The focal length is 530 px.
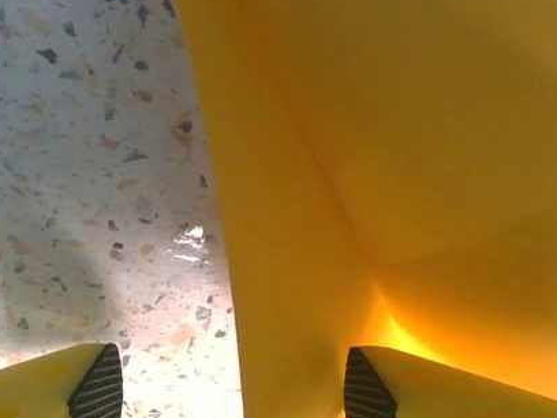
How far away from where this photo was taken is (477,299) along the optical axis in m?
0.11

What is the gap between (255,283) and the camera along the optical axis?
0.09 metres

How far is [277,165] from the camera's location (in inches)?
3.45

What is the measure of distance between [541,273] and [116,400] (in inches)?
3.33

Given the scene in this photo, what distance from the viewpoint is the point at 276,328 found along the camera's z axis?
93 mm

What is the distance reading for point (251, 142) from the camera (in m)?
0.08

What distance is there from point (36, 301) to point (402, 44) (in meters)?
0.08

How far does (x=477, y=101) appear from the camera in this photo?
90 mm

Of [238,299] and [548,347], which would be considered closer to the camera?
[238,299]

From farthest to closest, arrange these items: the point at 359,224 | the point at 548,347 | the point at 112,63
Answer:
the point at 548,347 > the point at 359,224 > the point at 112,63

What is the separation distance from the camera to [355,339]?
4.11 inches

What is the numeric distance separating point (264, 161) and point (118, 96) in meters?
0.03

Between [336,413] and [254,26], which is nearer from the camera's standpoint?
[254,26]

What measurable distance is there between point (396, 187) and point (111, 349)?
5.7 centimetres

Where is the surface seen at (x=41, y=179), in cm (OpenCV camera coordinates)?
(-3.8, -0.5, 8.2)

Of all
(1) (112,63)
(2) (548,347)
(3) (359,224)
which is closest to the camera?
(1) (112,63)

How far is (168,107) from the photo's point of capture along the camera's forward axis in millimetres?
82

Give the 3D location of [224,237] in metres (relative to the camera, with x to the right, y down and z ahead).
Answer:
(-0.009, 0.005, 0.088)

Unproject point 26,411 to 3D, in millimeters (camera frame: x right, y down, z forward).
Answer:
(-32, 26, 66)

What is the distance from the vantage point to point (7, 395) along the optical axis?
69mm

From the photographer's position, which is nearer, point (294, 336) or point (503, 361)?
point (294, 336)

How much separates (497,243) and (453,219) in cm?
1.1

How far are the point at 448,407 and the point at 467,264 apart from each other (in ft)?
0.13
